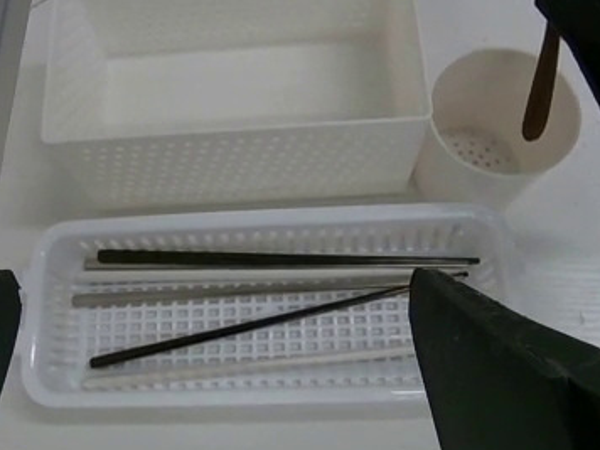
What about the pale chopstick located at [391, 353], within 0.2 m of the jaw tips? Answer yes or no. no
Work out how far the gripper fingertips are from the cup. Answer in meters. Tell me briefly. About 0.278 m straight-line.
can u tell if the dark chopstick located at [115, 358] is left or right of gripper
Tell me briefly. Left for the dark chopstick located at [115, 358].
